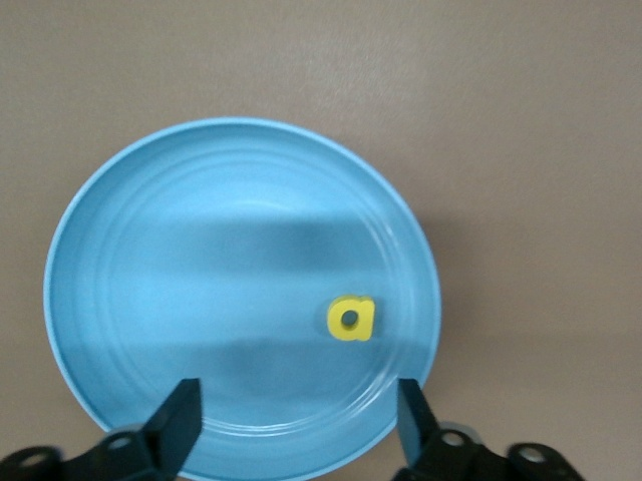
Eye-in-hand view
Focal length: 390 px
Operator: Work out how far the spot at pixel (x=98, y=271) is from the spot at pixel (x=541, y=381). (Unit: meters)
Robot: approximately 0.260 meters
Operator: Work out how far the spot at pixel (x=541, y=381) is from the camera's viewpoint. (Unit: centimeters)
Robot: approximately 23.2 centimeters
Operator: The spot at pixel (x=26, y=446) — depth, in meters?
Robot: approximately 0.236 meters
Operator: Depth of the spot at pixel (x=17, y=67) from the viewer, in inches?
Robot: approximately 7.5 inches
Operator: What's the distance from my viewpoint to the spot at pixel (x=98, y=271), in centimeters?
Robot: approximately 20.2 centimeters
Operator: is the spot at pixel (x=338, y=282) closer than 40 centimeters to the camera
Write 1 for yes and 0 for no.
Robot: 1
